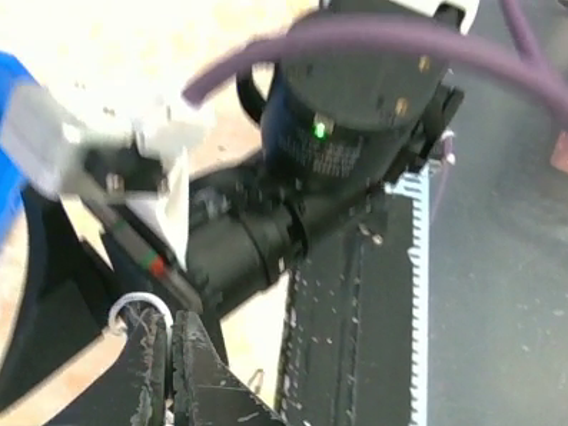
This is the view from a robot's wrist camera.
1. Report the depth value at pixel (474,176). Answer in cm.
~70.6 cm
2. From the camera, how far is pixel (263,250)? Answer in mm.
~267 mm
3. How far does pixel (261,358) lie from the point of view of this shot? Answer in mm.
~567 mm
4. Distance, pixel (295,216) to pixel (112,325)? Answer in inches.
~4.6 in
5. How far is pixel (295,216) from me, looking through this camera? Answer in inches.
~10.9 in
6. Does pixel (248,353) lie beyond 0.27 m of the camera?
yes
